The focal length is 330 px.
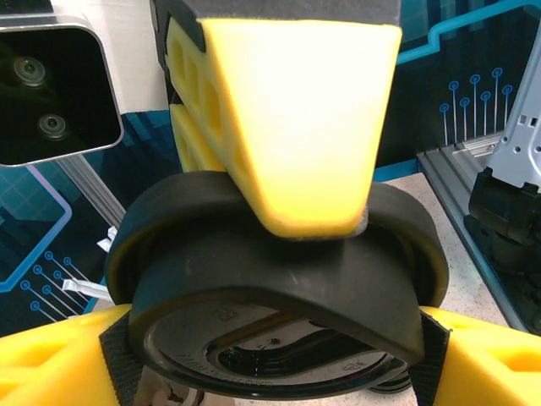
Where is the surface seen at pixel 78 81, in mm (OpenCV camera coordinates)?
(-63, -40, 107)

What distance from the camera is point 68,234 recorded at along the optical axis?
0.713m

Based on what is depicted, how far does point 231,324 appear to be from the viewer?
74 millimetres

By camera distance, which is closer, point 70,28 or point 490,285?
point 70,28

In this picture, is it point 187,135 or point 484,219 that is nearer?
point 187,135

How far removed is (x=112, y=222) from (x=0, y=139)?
791 millimetres

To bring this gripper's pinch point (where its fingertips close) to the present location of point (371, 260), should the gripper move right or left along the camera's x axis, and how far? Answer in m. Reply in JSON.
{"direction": "right", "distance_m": 0.019}

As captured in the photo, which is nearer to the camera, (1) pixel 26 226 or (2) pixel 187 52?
(2) pixel 187 52

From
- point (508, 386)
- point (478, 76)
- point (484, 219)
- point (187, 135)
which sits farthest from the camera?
point (478, 76)

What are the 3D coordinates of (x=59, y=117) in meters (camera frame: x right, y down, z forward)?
(-0.072, -0.029, 0.111)

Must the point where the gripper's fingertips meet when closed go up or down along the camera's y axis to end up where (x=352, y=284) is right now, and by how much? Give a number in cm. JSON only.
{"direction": "up", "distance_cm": 1.9}

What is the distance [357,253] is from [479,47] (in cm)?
66.7

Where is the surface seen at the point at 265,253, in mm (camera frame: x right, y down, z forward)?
(-1, 9, 58)

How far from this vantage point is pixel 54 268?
0.663m

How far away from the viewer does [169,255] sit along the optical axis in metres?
0.064

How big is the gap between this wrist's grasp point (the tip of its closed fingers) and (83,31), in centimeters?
10.4

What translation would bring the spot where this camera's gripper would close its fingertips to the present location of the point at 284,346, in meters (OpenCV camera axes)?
(0.003, 0.005, -0.004)

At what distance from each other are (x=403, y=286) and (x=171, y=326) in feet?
0.170

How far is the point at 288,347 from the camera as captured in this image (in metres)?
0.089

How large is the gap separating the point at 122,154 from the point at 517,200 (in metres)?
0.731

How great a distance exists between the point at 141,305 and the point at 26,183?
29.35 inches

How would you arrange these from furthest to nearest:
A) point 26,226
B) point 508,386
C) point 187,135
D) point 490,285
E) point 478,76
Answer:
point 26,226 → point 478,76 → point 490,285 → point 187,135 → point 508,386

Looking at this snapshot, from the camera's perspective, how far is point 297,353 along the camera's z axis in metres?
0.090

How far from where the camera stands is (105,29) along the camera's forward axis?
108 millimetres

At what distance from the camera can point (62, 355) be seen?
6.4cm

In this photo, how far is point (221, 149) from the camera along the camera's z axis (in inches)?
2.41
